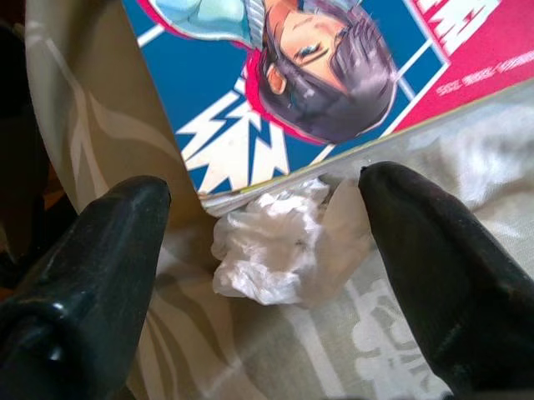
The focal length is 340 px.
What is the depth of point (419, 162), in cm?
10.6
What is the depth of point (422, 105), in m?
0.098
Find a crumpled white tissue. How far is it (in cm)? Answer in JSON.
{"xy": [264, 252], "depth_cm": 9.6}
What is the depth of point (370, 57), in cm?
10.0
